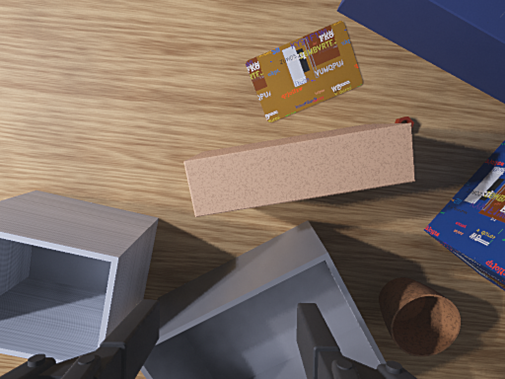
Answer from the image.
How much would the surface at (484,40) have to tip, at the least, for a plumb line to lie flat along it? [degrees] 0
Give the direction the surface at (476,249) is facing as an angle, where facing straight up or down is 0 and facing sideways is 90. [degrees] 90
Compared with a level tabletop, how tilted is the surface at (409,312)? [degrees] 1
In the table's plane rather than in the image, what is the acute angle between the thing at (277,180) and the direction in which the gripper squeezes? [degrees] 11
